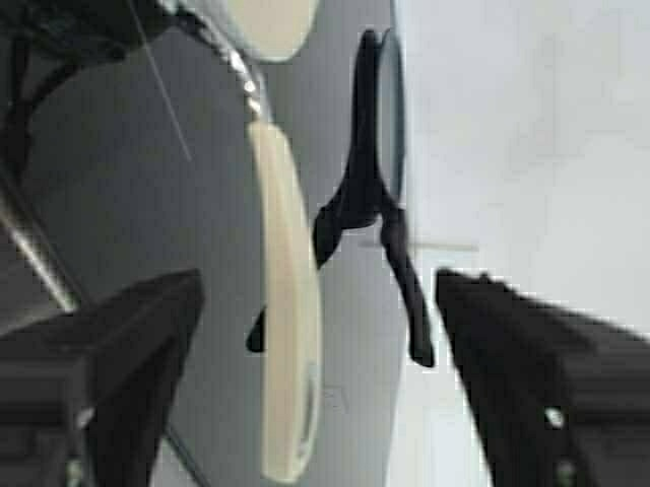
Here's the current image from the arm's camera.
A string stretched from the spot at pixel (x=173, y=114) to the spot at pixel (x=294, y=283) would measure nine centimetres.
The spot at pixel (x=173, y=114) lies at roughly twenty-three centimetres from the camera.
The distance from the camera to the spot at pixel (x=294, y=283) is seventeen centimetres.
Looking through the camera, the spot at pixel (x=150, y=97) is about twenty-two centimetres away.
